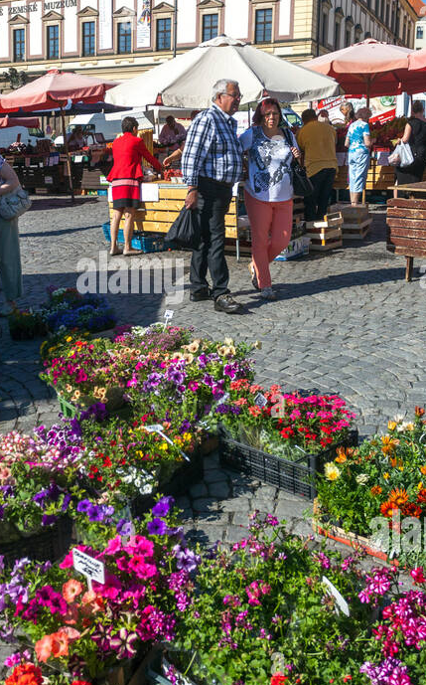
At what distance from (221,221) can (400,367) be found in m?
2.48

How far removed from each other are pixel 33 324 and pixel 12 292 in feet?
3.49

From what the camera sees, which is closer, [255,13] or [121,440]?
[121,440]

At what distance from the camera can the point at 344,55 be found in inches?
481

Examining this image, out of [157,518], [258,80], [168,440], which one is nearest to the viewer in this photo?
[157,518]

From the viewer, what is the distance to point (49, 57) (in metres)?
44.8

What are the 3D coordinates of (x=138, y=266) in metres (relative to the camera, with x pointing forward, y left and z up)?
(9.99, 0.98, 0.99)

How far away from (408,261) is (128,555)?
6.80 metres

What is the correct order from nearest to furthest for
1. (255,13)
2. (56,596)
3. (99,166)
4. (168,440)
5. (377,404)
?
1. (56,596)
2. (168,440)
3. (377,404)
4. (99,166)
5. (255,13)

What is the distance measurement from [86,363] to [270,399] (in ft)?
4.33

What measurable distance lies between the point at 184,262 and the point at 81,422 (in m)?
6.44

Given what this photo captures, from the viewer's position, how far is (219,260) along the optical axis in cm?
786

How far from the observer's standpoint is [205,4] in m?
40.5

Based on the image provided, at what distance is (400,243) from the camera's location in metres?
8.89

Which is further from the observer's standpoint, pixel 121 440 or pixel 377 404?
pixel 377 404

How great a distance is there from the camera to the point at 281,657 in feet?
8.12

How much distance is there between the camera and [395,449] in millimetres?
3869

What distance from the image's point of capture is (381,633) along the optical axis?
8.54 feet

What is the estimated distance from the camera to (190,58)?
9.08 meters

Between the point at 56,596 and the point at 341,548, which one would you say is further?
the point at 341,548

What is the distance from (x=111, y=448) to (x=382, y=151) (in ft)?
48.4

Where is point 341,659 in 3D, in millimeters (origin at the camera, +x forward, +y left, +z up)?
(2513, -399, -1002)

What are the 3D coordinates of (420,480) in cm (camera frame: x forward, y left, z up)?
(362, -93, -62)
